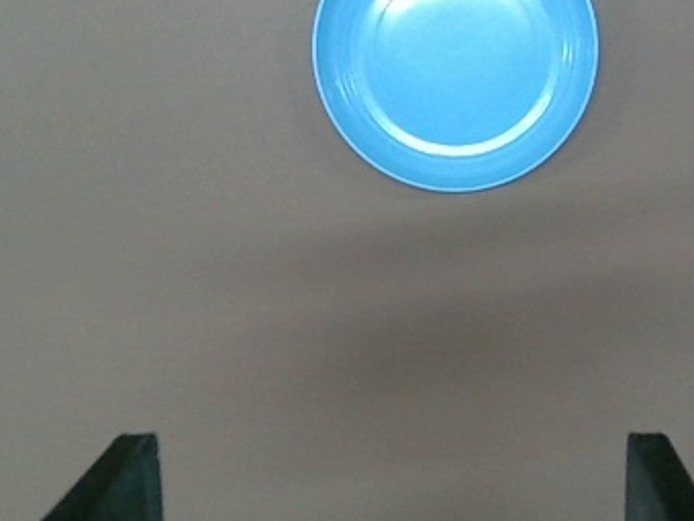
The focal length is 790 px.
Up or down in my own frame, to aim at the blue plate located at <454, 35>? It has to go up to point at the blue plate located at <454, 35>.
Horizontally speaking, is the blue plate located at <454, 35> right of the tool tip? (Y/N) Y.
Along the gripper's axis, how far is the blue plate located at <454, 35> ahead of the jaws? A rough figure will do. Approximately 411 millimetres.
